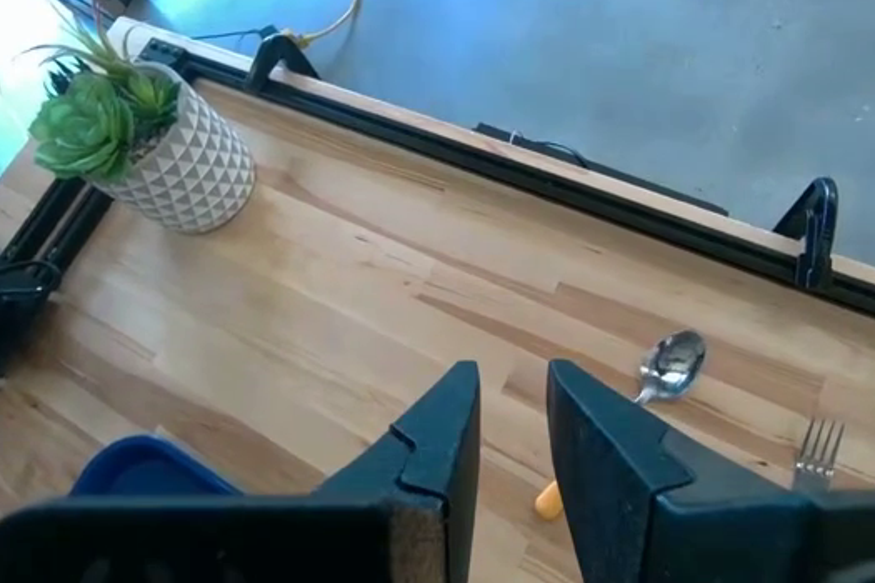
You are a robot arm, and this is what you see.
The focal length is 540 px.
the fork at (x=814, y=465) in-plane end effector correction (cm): 25.6 right, then 21.4 down
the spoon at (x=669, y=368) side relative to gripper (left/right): right
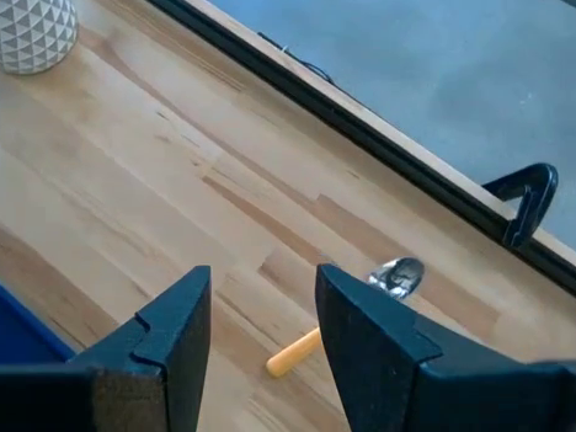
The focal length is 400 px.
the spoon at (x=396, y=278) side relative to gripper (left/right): right
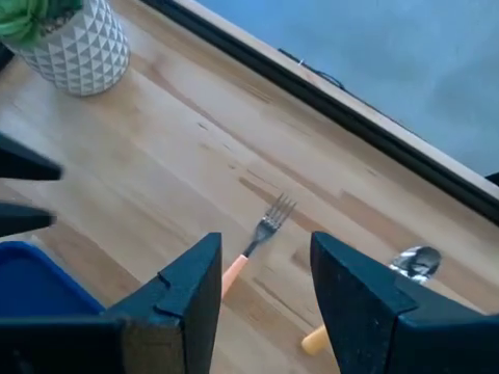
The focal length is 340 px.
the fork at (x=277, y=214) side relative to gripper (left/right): right
